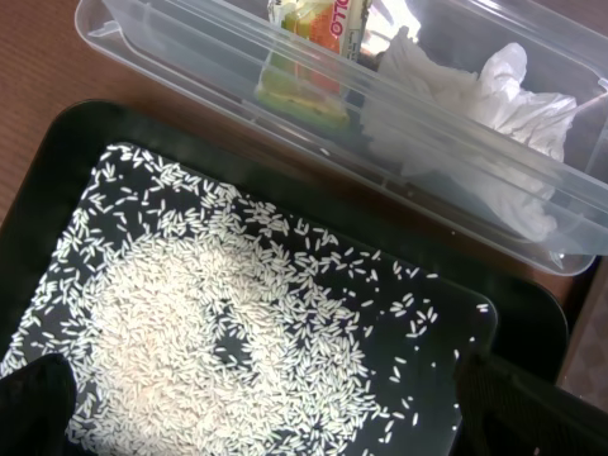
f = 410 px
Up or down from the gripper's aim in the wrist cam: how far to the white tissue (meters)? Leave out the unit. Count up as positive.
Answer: 0.033
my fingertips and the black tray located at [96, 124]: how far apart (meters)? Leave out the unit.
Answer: 0.176
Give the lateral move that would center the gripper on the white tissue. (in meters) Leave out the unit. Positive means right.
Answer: 0.137
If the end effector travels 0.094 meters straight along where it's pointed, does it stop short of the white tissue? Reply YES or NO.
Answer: YES
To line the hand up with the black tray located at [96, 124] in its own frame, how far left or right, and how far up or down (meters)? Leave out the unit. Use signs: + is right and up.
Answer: -0.087, 0.026
